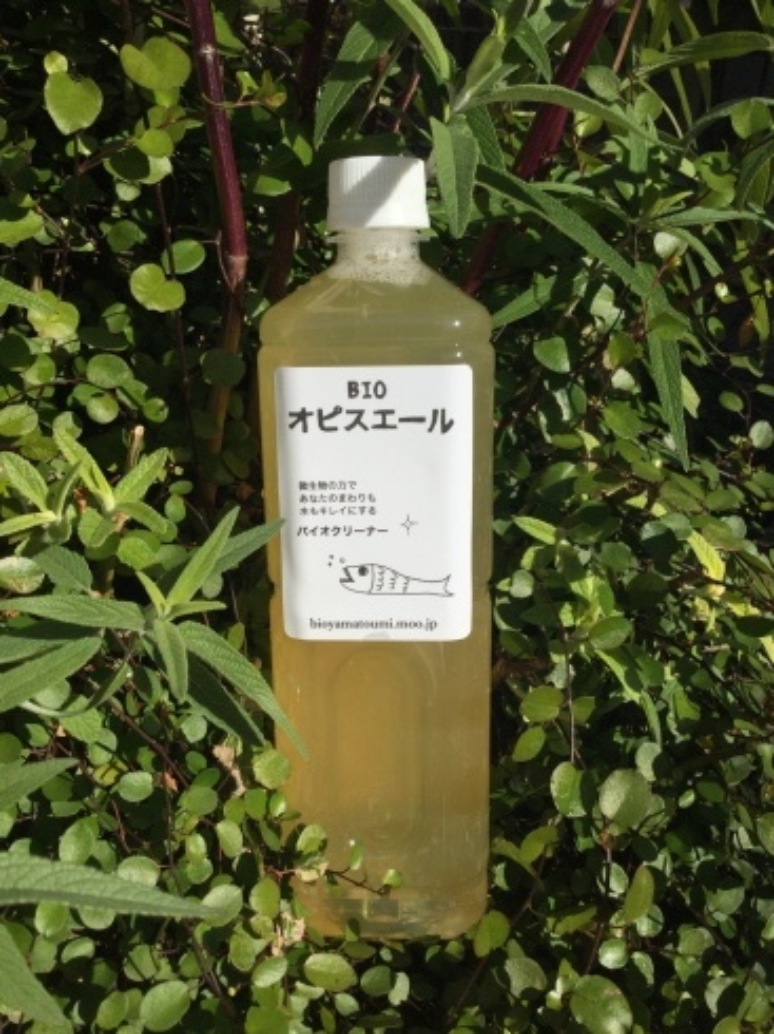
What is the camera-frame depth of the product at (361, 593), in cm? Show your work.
Edge pixels: (375, 155), (375, 936)
Actual span parallel to the image plane ≈ 26.8 cm
Span in the image = 936 - 155 = 781 px
Focal length ≈ 920 px
Distance from the camera = focal length × actual span / span in the image = 920 × 26.8 / 781 = 31.6 cm
